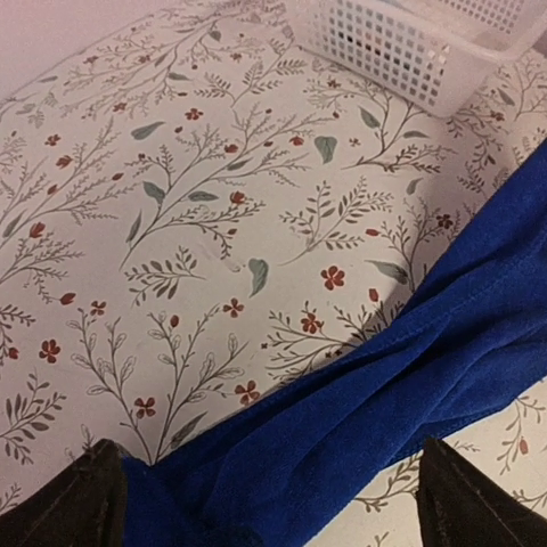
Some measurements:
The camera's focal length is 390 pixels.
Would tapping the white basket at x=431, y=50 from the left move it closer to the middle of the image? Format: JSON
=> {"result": "no"}
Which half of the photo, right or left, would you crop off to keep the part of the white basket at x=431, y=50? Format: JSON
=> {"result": "left"}
